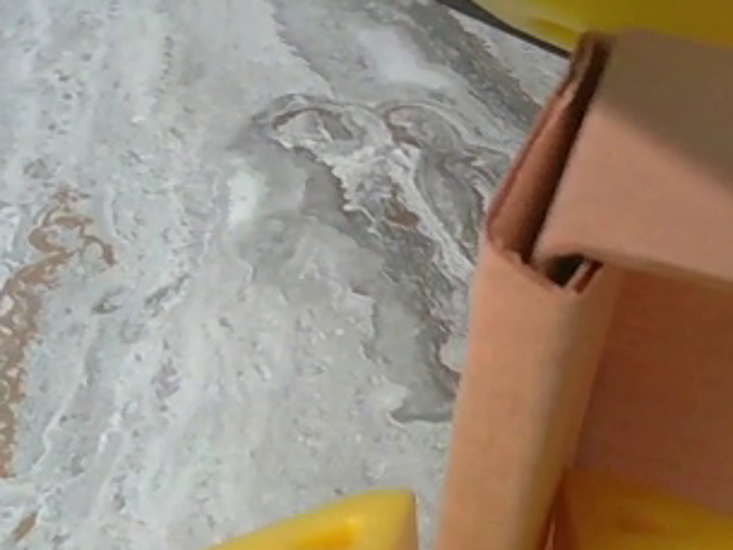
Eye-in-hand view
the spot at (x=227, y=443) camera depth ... 171 mm
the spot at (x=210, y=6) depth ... 270 mm
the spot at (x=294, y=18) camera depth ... 265 mm
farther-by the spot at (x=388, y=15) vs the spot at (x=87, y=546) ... 107 mm
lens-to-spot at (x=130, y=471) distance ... 168 mm
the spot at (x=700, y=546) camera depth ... 75 mm
